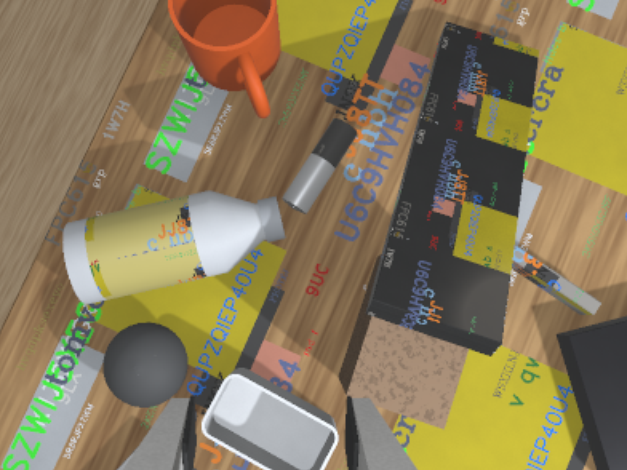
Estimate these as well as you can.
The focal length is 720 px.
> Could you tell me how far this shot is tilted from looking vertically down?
Roughly 5 deg
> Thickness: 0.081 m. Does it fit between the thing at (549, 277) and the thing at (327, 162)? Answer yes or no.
Yes
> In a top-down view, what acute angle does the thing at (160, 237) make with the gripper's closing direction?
Roughly 13 deg
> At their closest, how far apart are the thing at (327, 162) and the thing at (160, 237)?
Roughly 0.006 m
